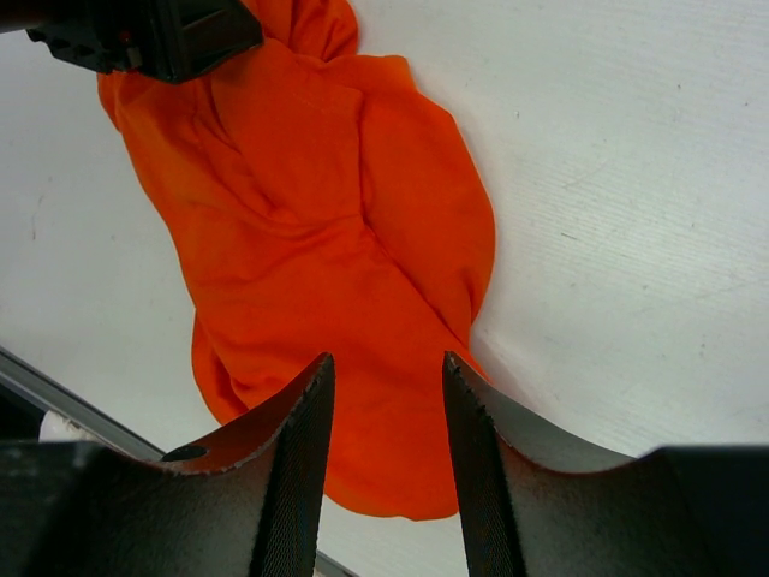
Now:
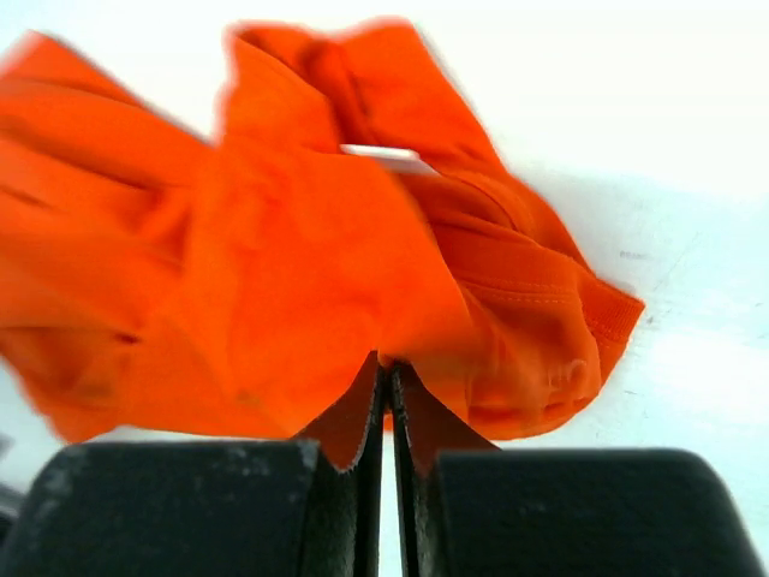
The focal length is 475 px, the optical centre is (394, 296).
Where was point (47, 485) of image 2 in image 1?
on the gripper
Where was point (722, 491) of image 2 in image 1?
on the gripper
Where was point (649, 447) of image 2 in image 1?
on the gripper
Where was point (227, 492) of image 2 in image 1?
on the gripper
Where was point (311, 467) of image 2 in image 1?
on the gripper
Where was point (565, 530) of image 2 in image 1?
on the gripper
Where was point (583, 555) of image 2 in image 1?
on the gripper
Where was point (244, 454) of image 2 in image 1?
on the gripper
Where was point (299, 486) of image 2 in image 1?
on the gripper
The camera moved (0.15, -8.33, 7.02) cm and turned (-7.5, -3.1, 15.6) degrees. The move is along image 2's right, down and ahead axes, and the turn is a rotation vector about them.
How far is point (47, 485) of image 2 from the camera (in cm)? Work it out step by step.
Same point in image 1: it moves with the camera, so can't triangulate
Depth by eye ≈ 3.3 cm
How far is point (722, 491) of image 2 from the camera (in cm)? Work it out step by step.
Same point in image 1: it moves with the camera, so can't triangulate
Depth by eye ≈ 3.3 cm
